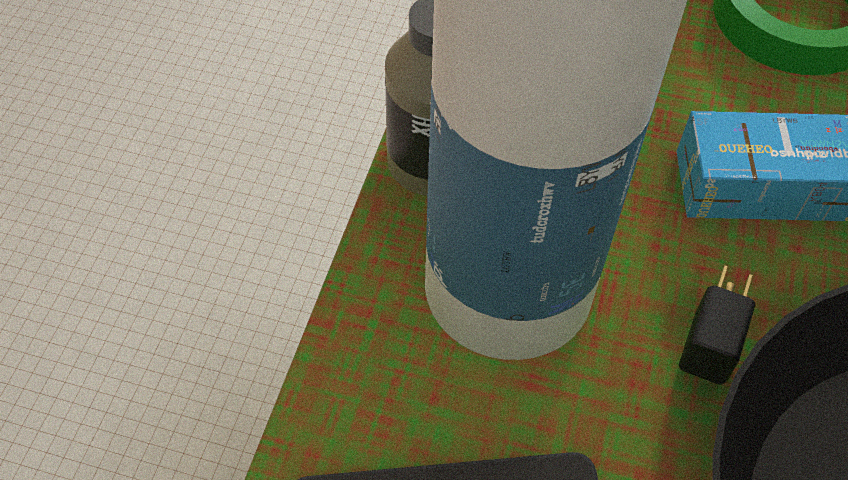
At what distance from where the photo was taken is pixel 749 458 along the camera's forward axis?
453 mm

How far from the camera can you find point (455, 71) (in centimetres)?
34.8

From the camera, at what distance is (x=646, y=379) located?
48.7 cm

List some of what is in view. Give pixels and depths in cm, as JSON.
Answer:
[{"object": "charger", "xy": [718, 332], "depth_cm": 46.7}]

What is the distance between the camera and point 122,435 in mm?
1383

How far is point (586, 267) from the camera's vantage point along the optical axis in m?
0.44

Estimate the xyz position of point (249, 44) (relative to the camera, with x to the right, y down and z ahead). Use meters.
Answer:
(-0.320, -0.358, 1.807)

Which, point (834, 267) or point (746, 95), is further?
point (746, 95)

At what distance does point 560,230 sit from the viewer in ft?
1.31

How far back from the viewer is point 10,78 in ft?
5.75

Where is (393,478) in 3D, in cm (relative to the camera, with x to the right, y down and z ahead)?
(-1.4, 10.9, 44.9)

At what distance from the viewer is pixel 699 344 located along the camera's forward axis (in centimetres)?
46.5

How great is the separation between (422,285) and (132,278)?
1.11 metres

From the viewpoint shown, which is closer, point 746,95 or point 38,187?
point 746,95

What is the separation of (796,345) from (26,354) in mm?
1251

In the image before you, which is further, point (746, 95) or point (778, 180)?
point (746, 95)

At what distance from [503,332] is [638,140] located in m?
0.13

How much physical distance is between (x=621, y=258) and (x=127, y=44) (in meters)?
1.48
